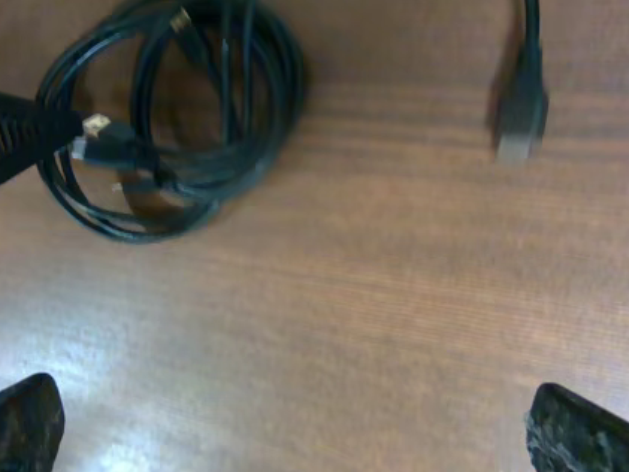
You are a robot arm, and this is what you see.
- Estimate the distance from the camera to the spot at pixel (481, 357).
- 9.2 in, roughly.
- is the spot at pixel (268, 426) closer than 20 in to the camera
- Yep.
- nearer the camera? the spot at pixel (465, 417) or the spot at pixel (36, 41)
- The spot at pixel (465, 417) is the nearer one.
- Between the spot at pixel (465, 417) and the spot at pixel (36, 41), how far is it?
- It's about 14.5 in.
- Range to the spot at pixel (135, 390)?
- 12.0 in.
- Checking: how far is the spot at pixel (268, 426) from the spot at pixel (115, 448)?
- That's roughly 4.5 in.
- Is the spot at pixel (304, 88) more distant from the camera than 15 in?
- Nope.
- Tell me the distance from the viewpoint to the spot at pixel (115, 448).
- It's about 12.2 in away.
